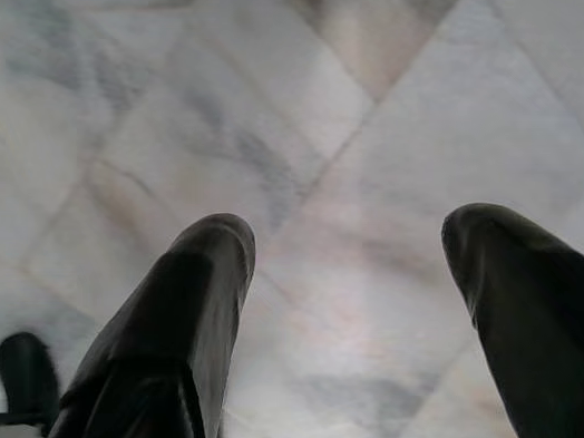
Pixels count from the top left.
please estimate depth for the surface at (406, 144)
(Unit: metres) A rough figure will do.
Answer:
Estimated at 0.67 metres.
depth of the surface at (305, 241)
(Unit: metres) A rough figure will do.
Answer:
Depth: 0.66 metres.
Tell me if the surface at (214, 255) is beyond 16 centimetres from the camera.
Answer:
Nope.
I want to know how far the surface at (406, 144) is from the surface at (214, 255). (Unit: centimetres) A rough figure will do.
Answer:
About 63 centimetres.
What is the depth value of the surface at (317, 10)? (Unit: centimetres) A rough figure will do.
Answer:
Roughly 67 centimetres.
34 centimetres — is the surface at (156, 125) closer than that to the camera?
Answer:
Nope.
